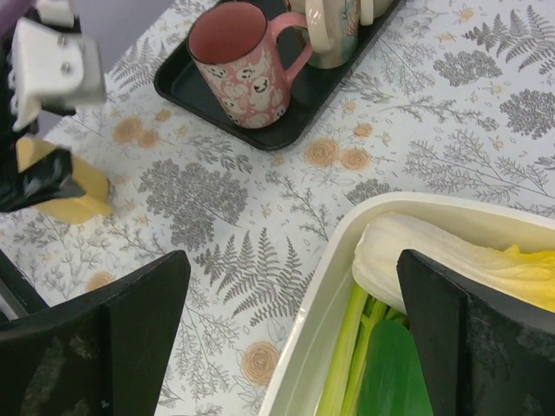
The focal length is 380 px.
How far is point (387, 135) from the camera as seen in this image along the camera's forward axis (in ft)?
1.392

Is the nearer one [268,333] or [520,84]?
[268,333]

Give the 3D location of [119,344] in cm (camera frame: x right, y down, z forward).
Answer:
(-3.9, 3.4, 9.3)

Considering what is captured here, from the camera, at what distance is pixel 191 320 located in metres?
0.400

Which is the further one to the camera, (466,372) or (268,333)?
(268,333)

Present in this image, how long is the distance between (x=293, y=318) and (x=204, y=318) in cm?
9.6

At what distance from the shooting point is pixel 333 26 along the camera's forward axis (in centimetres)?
41.4

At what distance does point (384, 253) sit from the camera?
28.0 cm

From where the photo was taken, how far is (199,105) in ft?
1.679

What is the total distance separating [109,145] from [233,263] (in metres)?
0.264

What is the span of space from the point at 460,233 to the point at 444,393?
23.1cm

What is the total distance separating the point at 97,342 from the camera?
8.4cm

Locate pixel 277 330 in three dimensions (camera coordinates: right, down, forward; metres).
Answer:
(0.000, 0.122, 0.373)

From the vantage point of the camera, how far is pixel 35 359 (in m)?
0.065

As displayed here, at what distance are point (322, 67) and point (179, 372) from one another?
39.3cm

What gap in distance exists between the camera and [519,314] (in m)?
0.079

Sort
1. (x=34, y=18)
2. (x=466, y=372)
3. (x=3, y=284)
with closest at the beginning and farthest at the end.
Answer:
1. (x=466, y=372)
2. (x=34, y=18)
3. (x=3, y=284)
